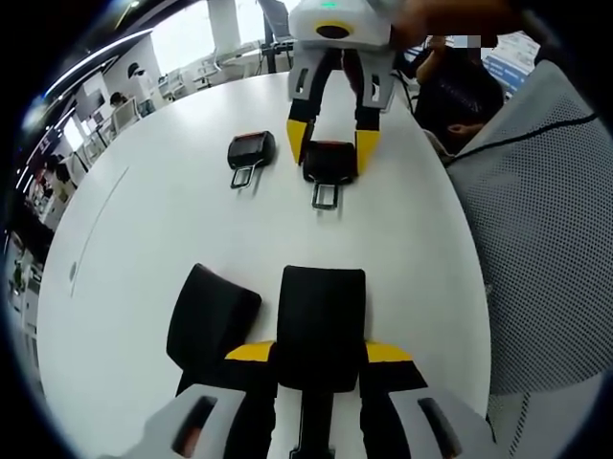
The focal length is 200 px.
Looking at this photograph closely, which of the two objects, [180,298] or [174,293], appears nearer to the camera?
[180,298]

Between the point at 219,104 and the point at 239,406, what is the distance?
49.8 cm

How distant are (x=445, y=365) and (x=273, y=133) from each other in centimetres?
31.9

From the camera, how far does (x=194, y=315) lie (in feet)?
0.355

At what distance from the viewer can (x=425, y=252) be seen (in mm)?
155

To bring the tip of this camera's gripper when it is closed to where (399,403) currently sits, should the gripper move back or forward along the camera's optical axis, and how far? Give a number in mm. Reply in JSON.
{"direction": "back", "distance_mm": 64}

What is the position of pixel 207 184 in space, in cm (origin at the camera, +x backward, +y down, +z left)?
(-20.1, -7.1, 12.6)

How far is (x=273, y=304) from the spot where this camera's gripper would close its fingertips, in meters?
0.045

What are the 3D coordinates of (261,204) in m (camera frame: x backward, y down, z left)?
(-0.183, -0.039, 0.052)

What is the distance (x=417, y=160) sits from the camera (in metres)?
0.212

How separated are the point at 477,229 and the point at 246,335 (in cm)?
23.5

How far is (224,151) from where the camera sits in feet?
0.756

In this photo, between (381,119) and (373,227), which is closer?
(373,227)

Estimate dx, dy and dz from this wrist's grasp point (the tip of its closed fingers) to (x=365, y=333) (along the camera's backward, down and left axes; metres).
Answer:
(-0.012, 0.002, -0.029)

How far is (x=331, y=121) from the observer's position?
10.01 inches

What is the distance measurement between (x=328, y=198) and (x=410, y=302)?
0.376 feet

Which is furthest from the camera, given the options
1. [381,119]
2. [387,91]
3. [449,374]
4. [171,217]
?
[381,119]

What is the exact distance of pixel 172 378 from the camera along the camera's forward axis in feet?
0.350

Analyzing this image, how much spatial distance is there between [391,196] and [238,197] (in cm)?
15.1

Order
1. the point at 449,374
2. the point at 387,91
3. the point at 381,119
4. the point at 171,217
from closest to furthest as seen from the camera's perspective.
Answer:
the point at 449,374, the point at 387,91, the point at 171,217, the point at 381,119

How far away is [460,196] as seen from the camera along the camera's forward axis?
0.188 m

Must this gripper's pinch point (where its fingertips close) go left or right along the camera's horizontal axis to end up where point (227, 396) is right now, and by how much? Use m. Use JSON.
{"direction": "left", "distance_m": 0.036}

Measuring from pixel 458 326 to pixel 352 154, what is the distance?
18.1cm

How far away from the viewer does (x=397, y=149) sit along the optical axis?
0.222m

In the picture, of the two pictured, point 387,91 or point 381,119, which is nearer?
point 387,91

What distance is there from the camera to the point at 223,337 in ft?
0.341

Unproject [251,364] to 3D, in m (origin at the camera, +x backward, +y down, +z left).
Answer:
(-0.077, 0.054, 0.030)
